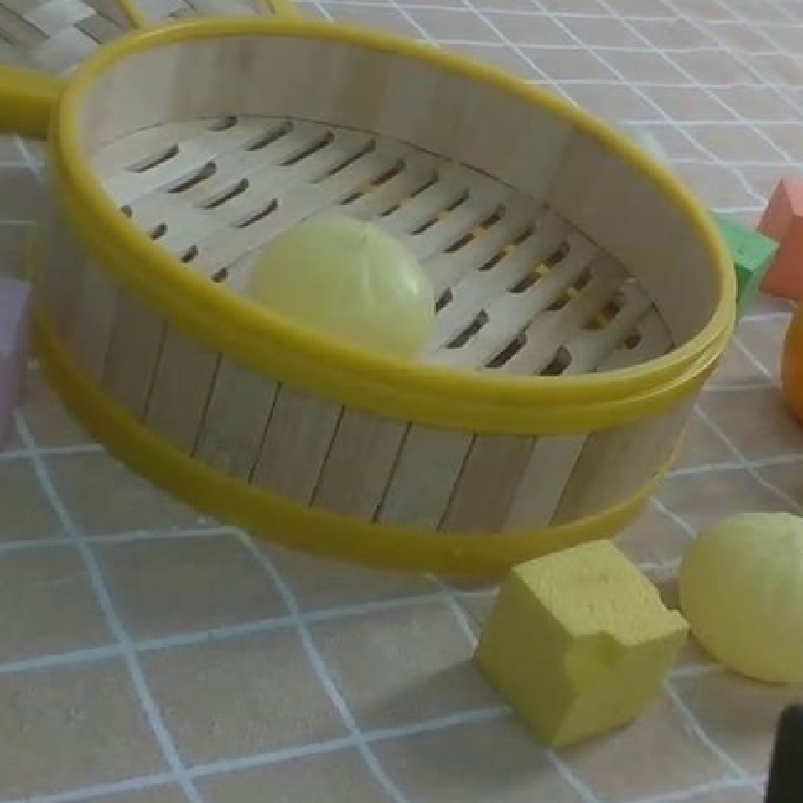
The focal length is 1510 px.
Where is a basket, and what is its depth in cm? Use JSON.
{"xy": [480, 455], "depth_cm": 40.8}
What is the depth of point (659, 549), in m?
0.469
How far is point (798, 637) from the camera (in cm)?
41.1
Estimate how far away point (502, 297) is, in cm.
51.1
